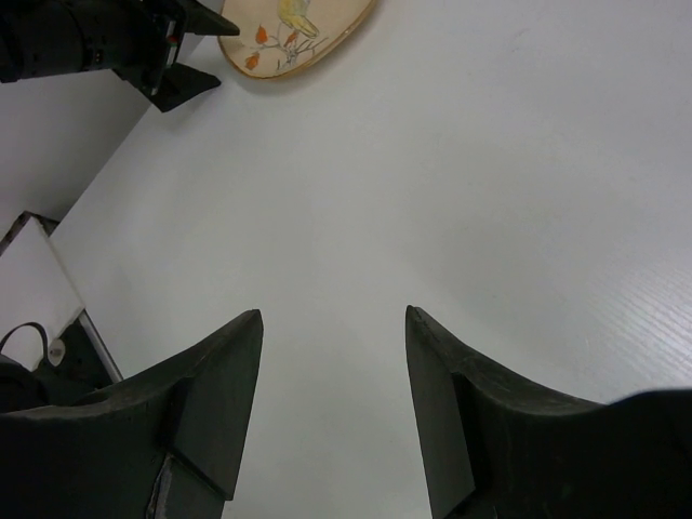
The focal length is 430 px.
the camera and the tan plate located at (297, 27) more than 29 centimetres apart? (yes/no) yes
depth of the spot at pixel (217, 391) 9.8 centimetres
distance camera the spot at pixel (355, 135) 39.0 centimetres
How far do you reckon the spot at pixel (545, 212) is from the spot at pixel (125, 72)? 39.8 centimetres
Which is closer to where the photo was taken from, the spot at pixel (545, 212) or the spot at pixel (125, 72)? the spot at pixel (545, 212)
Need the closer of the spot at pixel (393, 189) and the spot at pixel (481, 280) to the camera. the spot at pixel (481, 280)
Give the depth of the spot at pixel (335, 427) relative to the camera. 32.4 centimetres
